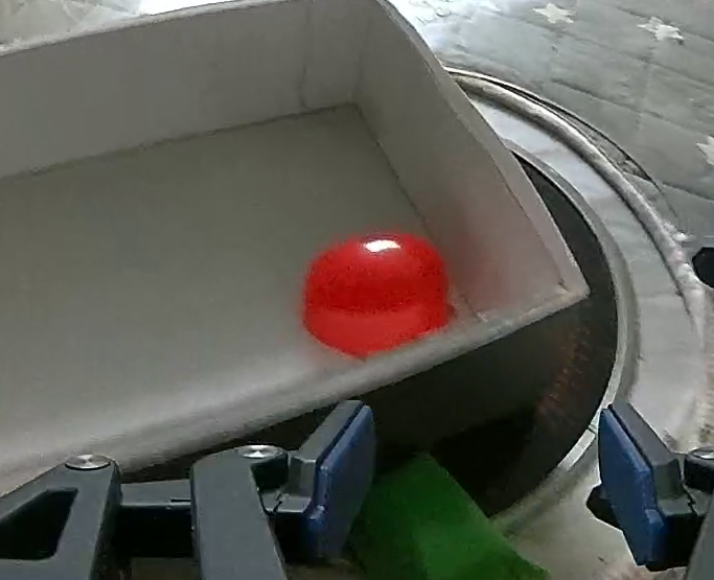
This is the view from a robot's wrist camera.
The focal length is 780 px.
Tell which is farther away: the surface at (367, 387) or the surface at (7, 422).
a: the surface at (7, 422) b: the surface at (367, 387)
a
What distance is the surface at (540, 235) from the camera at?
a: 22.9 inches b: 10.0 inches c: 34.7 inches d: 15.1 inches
b
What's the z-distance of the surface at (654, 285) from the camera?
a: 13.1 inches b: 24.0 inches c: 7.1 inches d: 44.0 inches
a
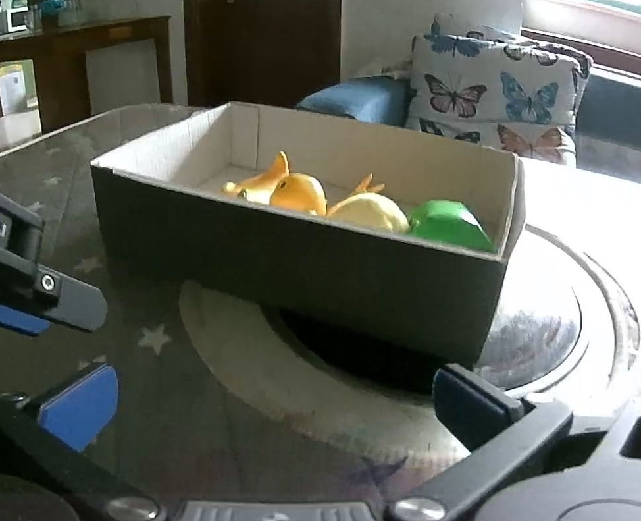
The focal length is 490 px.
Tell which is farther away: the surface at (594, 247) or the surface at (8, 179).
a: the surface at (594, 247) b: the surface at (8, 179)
b
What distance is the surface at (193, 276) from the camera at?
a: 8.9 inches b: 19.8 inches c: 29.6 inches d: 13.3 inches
d
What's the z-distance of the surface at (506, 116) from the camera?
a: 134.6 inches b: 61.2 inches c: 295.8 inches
b
